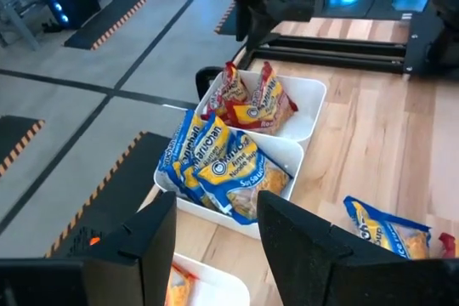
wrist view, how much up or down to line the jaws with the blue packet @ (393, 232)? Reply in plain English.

146 mm down in the wrist view.

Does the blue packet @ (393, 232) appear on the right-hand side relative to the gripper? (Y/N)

Y.

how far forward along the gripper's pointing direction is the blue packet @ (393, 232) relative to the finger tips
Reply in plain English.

Roughly 185 mm.

